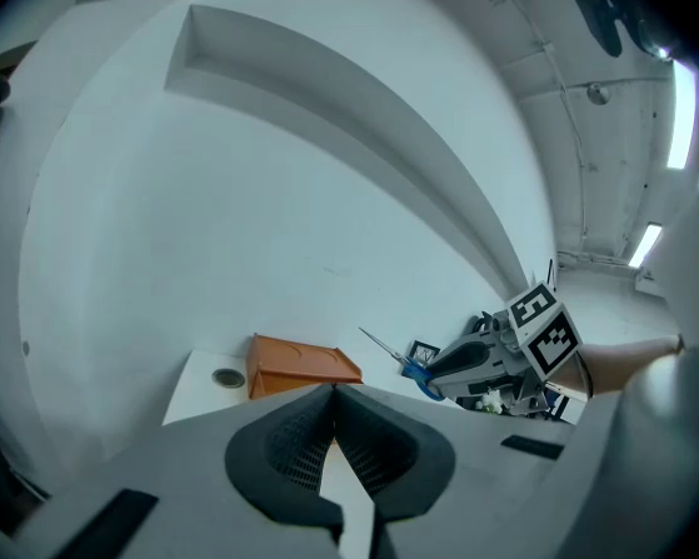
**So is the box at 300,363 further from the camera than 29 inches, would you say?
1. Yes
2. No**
2.

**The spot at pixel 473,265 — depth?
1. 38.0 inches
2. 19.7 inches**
1.

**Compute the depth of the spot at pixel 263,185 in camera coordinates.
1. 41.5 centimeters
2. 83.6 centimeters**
1.

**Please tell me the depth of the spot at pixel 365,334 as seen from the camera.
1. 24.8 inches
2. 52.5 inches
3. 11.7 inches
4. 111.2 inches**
1.

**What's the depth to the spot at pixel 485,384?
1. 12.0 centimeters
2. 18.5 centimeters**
2.

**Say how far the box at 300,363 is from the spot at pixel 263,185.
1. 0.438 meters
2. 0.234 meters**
1.

